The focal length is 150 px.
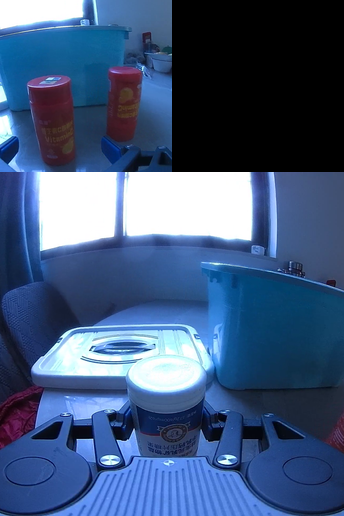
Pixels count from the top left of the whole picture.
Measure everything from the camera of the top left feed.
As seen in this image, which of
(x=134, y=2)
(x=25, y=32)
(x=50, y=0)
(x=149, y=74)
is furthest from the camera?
(x=50, y=0)

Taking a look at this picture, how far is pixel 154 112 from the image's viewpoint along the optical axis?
29.8 centimetres

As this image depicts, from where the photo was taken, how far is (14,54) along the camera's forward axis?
25.7 cm

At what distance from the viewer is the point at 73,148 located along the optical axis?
172mm

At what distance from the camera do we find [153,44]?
33.09 inches

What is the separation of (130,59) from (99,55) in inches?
23.44

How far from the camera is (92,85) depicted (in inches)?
12.11

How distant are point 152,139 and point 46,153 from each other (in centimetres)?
16.7

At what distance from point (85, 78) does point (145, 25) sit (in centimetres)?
77.5

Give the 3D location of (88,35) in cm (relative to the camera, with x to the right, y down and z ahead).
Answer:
(0.7, -9.3, 26.2)

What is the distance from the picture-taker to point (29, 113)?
30.3 centimetres

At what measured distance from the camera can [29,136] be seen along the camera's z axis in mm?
224

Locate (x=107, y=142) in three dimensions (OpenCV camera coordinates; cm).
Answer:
(1.8, 4.5, 11.2)

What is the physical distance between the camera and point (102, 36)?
0.267 metres

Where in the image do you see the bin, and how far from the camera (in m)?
(58, 65), 0.279 m

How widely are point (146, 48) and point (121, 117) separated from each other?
796 mm

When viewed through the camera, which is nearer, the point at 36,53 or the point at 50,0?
the point at 36,53

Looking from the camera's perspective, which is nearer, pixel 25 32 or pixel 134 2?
pixel 25 32
